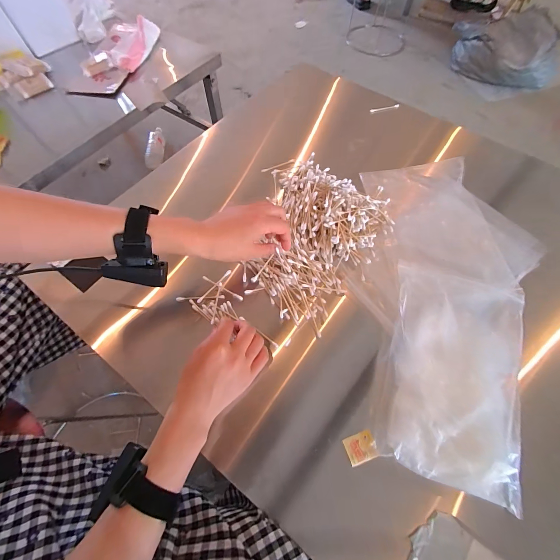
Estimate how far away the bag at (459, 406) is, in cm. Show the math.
Endpoints: (403, 265), (520, 516)
Physical size ≈ 36.4 cm
Size in the image = sqrt((520 - 403)^2 + (516 - 265)^2) = 277 px
Focal length ≈ 270 px
Distance = focal length * physical size / size in the image = 270 * 36.4 / 277 = 35.5 cm
